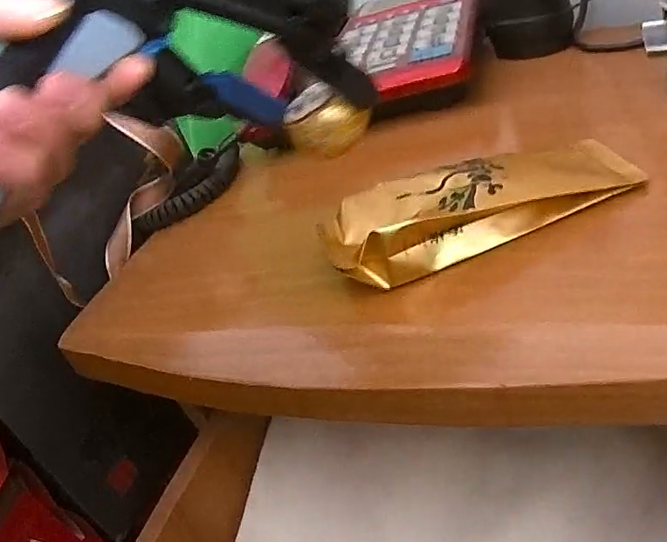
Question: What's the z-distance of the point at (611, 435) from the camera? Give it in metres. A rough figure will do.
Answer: I'd estimate 0.33 m.

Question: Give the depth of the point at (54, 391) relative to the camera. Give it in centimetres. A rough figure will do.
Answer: It's 42 cm away.

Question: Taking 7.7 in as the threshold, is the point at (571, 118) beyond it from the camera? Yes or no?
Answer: Yes

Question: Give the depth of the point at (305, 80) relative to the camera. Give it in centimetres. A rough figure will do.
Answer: I'd say 48 cm.

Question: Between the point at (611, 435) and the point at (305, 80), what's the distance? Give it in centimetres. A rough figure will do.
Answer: Roughly 32 cm.

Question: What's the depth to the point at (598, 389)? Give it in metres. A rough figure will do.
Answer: The camera is 0.20 m from the point at (598, 389).

